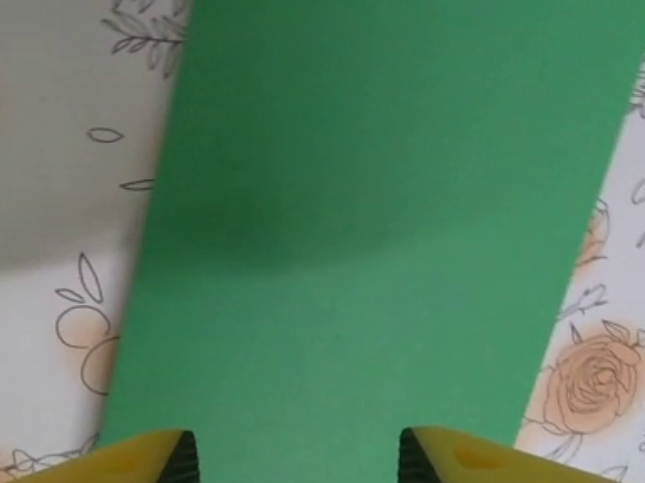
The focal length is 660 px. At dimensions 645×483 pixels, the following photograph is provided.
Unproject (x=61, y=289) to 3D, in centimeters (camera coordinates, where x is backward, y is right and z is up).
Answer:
(-12.2, -5.0, -0.9)

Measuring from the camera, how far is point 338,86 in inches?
5.05

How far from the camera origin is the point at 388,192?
0.135 meters

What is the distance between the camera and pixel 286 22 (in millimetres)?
122

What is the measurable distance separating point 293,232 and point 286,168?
1.3cm

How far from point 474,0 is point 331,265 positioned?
60 millimetres

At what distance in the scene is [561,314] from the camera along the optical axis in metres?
0.158

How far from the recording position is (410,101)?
133 mm

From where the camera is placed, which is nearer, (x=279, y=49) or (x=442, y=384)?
(x=279, y=49)

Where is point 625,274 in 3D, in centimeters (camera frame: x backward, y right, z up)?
(-16.1, 7.3, -0.8)

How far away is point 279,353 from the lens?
13.4 cm

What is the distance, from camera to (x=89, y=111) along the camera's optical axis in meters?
0.116

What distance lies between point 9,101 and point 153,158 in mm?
27

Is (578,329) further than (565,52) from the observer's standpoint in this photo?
Yes

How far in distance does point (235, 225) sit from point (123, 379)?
37 millimetres

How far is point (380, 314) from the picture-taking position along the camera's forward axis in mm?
139

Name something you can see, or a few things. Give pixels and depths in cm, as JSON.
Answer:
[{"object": "green sheet", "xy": [398, 150], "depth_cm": 13.5}]

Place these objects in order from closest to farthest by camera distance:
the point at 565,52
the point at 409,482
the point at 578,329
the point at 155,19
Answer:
the point at 409,482, the point at 155,19, the point at 565,52, the point at 578,329
